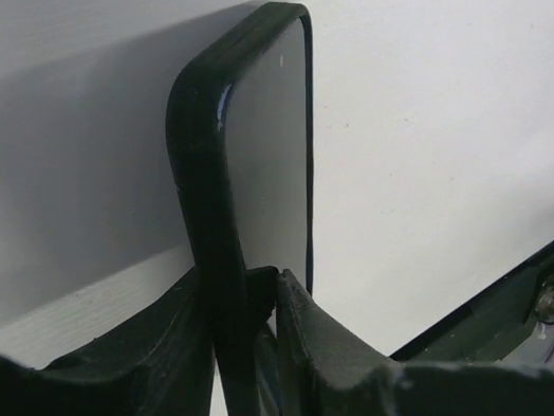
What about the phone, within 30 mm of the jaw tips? no
